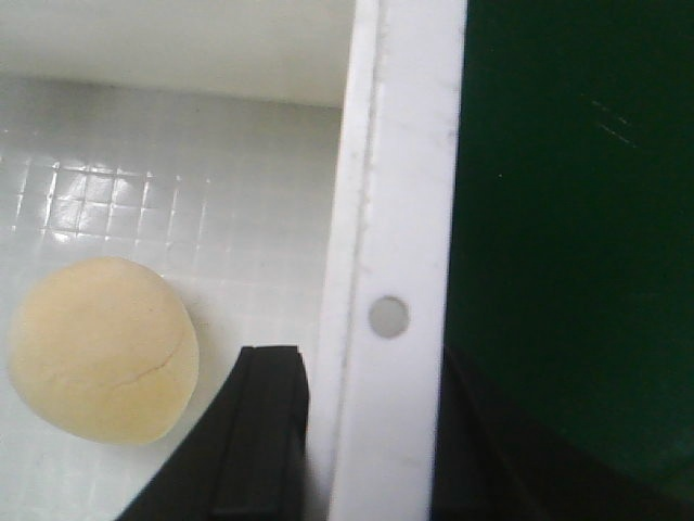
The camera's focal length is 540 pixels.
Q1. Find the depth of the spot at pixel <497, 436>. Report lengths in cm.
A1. approximately 7.7 cm

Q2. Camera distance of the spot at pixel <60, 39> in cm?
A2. approximately 26.9 cm

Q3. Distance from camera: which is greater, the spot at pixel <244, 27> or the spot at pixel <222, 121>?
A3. the spot at pixel <222, 121>

